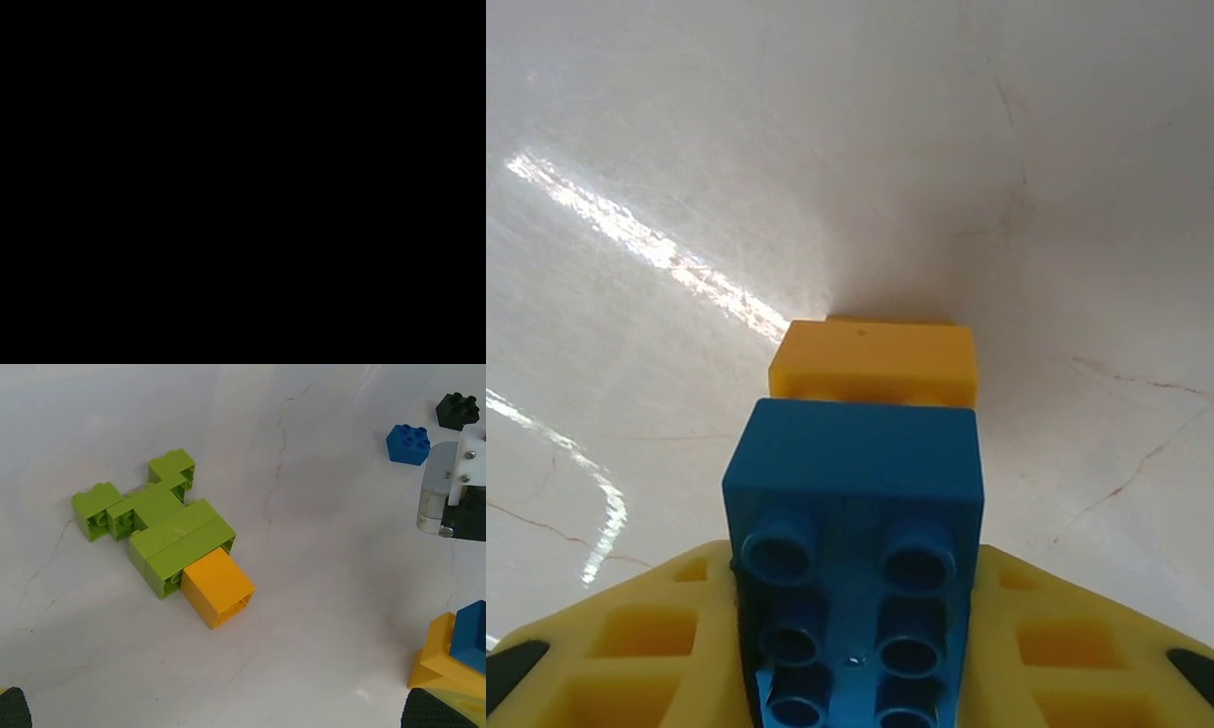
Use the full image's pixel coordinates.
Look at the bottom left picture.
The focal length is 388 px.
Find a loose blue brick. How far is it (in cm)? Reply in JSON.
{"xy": [408, 441], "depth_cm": 36.7}
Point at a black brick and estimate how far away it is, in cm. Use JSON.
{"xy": [457, 410], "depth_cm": 39.7}
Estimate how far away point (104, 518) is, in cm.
27.7
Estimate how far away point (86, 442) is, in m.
0.331
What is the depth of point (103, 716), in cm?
23.1
